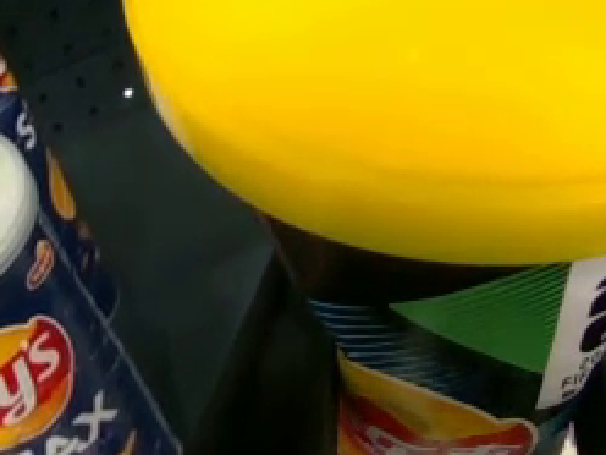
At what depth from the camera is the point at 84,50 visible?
0.510 meters

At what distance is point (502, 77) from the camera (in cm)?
6.1

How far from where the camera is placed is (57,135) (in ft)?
1.752

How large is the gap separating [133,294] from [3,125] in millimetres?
136

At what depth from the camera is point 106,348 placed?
0.256 meters

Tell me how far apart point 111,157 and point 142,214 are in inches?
2.28

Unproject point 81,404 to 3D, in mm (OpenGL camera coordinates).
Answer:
(-67, -55, -251)

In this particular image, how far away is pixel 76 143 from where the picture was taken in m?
0.542

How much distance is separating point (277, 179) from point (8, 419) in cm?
19.9

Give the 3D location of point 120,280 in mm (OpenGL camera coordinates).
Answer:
(-101, -31, -463)

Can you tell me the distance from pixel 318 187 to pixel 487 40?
0.058ft

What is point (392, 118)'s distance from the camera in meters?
0.060

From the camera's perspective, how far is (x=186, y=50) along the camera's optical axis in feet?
0.213

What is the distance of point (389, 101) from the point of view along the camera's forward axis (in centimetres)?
6.1

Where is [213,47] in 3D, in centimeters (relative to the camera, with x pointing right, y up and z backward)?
(-0.7, 1.4, -6.5)

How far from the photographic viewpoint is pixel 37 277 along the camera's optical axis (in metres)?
0.218
